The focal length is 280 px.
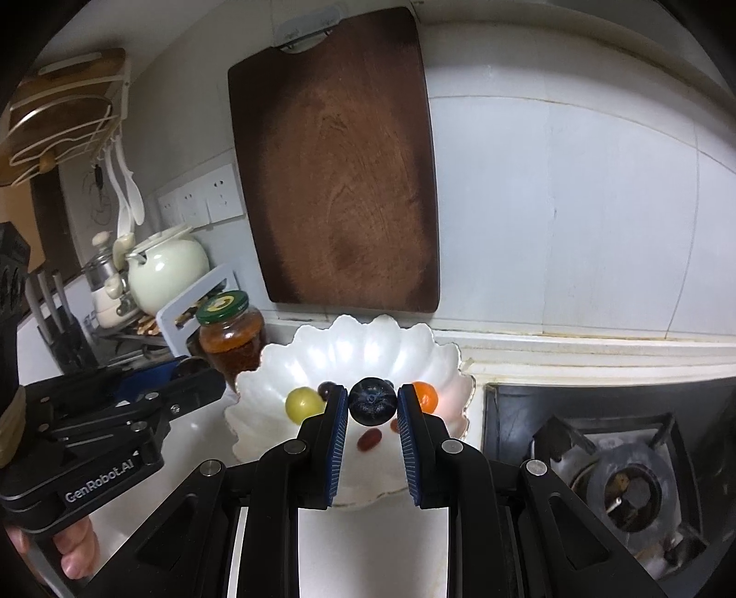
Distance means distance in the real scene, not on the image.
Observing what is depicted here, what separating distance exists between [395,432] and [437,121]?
0.36 meters

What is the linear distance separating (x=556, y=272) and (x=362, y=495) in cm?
33.5

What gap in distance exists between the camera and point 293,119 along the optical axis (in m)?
0.27

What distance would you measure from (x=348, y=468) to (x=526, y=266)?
318 millimetres

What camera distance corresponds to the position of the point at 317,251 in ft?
1.20

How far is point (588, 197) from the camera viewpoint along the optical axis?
9.45 inches

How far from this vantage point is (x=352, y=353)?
16.24 inches

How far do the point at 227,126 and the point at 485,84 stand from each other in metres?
0.36

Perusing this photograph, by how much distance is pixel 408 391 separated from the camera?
114 mm

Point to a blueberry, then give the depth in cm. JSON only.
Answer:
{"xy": [372, 400], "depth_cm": 11.9}

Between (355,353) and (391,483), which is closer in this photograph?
(391,483)

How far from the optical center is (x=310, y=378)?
1.288 ft

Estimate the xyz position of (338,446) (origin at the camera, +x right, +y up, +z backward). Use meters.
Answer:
(-0.011, -0.045, -0.089)

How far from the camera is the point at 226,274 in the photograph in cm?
43.9

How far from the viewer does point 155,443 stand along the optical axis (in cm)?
7.2

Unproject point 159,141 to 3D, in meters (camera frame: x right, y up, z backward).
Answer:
(-0.418, 0.345, -0.361)

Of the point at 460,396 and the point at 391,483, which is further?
the point at 460,396

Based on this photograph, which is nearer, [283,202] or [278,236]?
[283,202]
